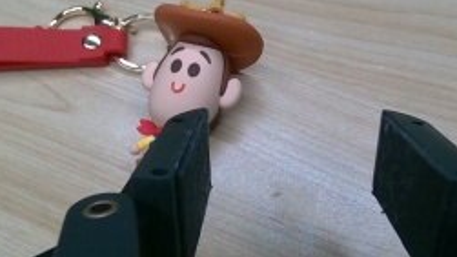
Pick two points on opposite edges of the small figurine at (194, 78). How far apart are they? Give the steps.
Real size ≈ 3.6 cm
Opposite edges: (145, 69), (242, 88)
Size in the image = √((242 - 145)² + (88 - 69)²) = 99 px
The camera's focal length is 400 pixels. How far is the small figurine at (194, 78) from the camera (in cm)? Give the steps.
Distance from the camera = focal length × real size / size in the image = 400 × 3.6 / 99 = 14.5 cm
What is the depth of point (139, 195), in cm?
7.1
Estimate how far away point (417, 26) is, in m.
0.18
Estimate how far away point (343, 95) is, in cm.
15.6
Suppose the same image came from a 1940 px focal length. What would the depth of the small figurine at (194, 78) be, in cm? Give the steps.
Distance from the camera = focal length × real size / size in the image = 1940 × 3.6 / 99 = 70.5 cm
